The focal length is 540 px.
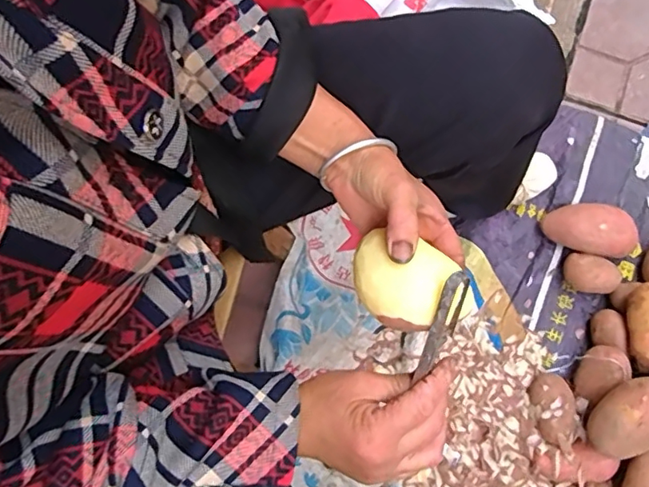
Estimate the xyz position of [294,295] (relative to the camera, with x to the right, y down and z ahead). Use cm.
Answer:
(-4.0, 7.2, 75.9)

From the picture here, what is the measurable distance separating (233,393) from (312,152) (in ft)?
0.625

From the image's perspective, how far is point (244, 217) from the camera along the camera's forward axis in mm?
514

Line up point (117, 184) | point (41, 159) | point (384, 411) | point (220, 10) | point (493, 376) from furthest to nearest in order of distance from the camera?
point (493, 376) → point (220, 10) → point (384, 411) → point (117, 184) → point (41, 159)

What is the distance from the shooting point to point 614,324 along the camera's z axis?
0.736 meters

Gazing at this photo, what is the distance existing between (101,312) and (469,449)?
0.613 metres

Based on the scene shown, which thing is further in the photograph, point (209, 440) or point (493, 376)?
point (493, 376)

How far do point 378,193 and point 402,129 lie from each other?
0.067 metres

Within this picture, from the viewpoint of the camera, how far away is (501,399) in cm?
75.4

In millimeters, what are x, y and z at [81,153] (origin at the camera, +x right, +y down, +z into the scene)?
(-106, -40, 250)

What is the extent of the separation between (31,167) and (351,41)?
29.1 centimetres

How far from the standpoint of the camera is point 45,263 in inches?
9.19

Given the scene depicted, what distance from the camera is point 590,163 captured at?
2.759 feet

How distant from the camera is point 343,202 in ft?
1.462

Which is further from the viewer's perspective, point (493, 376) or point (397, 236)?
point (493, 376)

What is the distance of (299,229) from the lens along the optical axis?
0.820 meters

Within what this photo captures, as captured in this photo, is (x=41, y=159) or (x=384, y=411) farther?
(x=384, y=411)

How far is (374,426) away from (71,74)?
267 mm

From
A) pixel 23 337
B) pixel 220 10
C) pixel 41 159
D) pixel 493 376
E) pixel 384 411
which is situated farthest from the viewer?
pixel 493 376

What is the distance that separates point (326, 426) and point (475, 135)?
0.253 m

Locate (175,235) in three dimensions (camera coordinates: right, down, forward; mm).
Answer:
(-84, -5, 316)

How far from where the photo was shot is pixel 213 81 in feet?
1.339

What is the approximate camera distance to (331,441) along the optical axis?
37.0 cm
